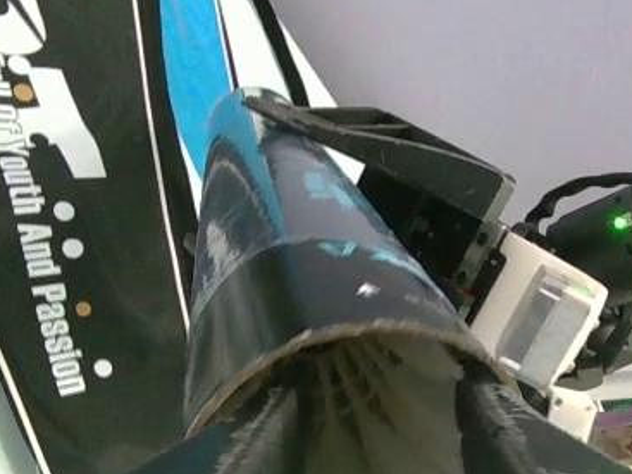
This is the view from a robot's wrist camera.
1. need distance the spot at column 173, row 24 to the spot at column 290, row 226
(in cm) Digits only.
48.4
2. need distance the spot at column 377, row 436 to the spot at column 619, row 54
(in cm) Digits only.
64.1
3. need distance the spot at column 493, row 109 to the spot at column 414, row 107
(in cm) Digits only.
9.4
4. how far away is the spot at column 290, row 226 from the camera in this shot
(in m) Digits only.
0.166
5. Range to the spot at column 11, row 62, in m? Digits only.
0.466
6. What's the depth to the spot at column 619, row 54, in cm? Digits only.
67.3
